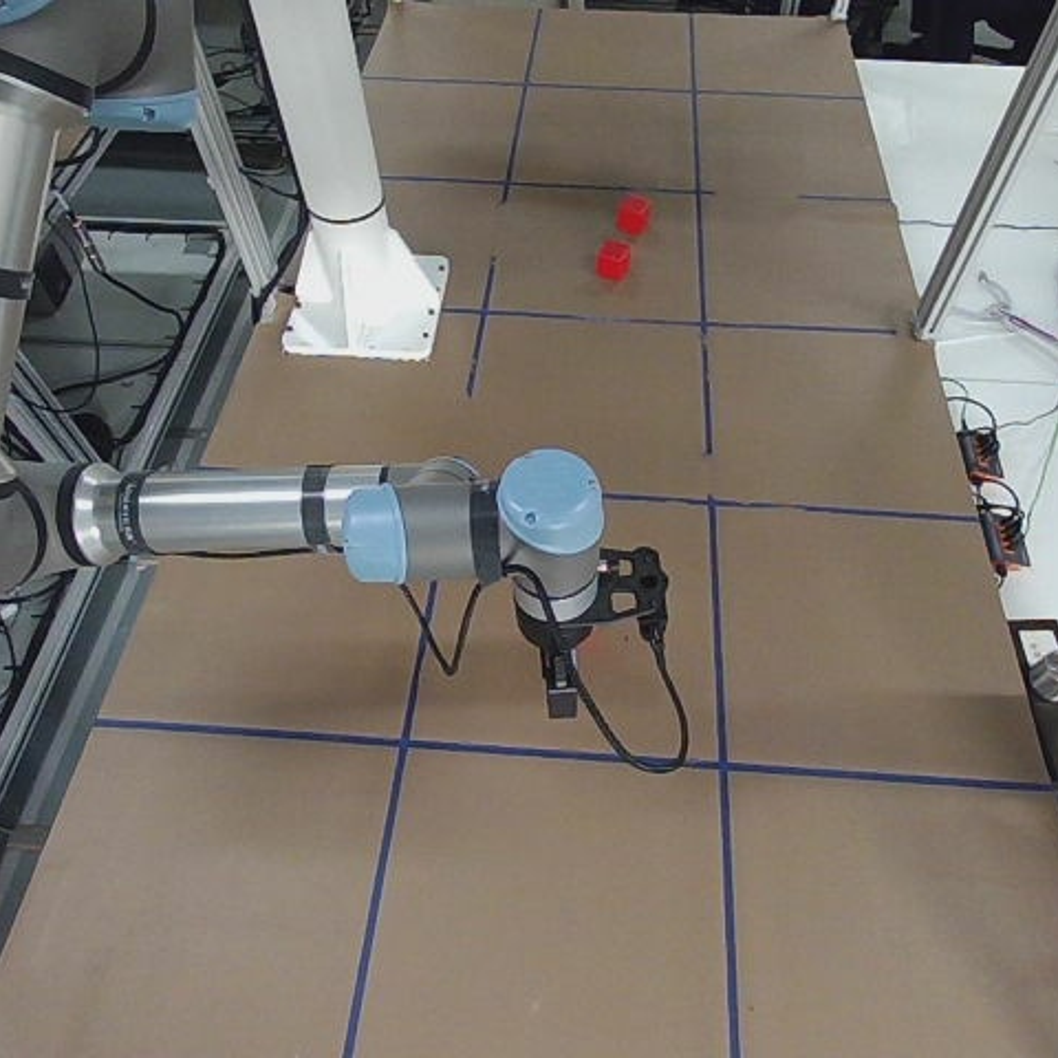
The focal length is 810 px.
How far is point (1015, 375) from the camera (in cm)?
153.8
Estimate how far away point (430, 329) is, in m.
1.443
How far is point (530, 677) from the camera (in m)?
1.072
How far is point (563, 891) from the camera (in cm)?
92.9
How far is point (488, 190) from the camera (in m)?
1.703
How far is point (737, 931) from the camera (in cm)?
90.5
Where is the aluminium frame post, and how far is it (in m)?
(1050, 58), 1.044 m
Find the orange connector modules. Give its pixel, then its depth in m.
(1001, 525), 1.292 m
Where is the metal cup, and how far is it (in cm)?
(1054, 677), 108.5 cm
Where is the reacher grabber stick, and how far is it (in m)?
(1006, 309), 1.648 m
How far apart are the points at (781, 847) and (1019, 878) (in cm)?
26.9
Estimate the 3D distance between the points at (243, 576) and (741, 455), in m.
0.777
